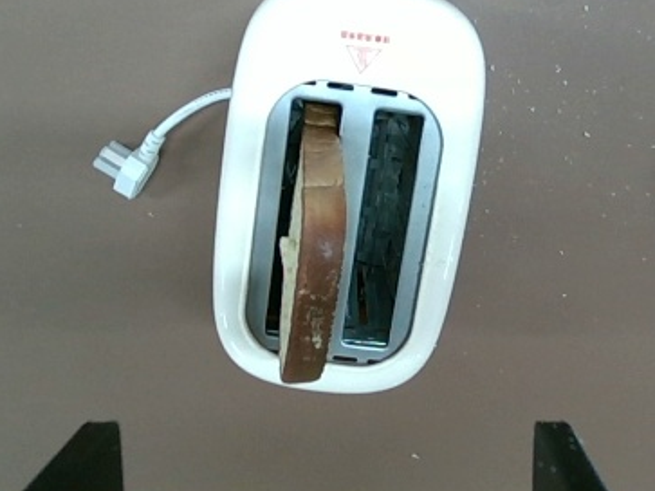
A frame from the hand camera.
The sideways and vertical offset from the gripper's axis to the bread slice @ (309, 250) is 1.6 centimeters left and 2.0 centimeters up.
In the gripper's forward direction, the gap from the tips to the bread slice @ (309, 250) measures 12.2 centimeters.
